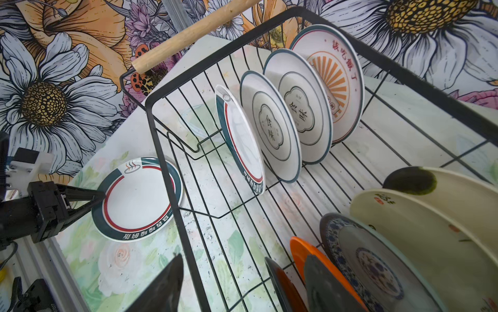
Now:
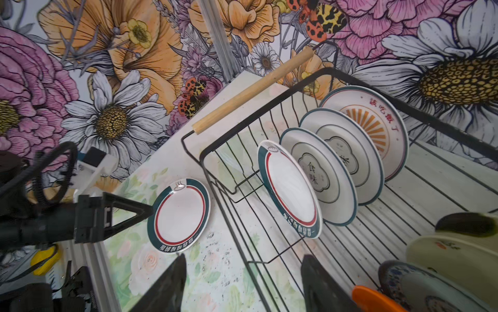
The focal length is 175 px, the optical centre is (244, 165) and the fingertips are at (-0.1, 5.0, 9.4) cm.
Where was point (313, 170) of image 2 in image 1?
[270, 125]
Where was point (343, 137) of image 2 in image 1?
[301, 86]
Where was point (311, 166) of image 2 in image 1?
[268, 119]
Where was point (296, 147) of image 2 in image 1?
[255, 98]
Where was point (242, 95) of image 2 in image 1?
[191, 30]
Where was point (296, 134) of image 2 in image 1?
[252, 80]
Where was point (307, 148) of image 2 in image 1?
[264, 99]
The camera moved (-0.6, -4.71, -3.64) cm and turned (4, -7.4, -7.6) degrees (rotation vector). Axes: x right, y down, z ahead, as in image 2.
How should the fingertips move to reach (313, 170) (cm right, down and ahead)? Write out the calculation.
Match in image 1: (270, 125)
Lens distortion: small, but non-square pixels can throw off triangulation
Estimated depth ≈ 31.7 cm
Right of the camera ≈ 12.7 cm
Down from the camera ≈ 1.0 cm
Offset = (right, down, depth) − fingertips = (12.7, 1.0, 31.7) − (-0.1, 5.0, 9.4) = (12.8, -4.0, 22.3) cm
Would closing now pinch that exact spot? no
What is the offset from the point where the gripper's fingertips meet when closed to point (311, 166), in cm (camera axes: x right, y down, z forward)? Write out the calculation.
Match in image 1: (268, 119)
Lens distortion: small, but non-square pixels can throw off triangulation
Estimated depth ≈ 31.4 cm
Right of the camera ≈ 12.2 cm
Down from the camera ≈ 0.2 cm
Offset = (right, down, depth) − fingertips = (12.2, 0.2, 31.4) − (-0.1, 5.0, 9.4) = (12.3, -4.8, 22.0) cm
Would closing now pinch that exact spot? no
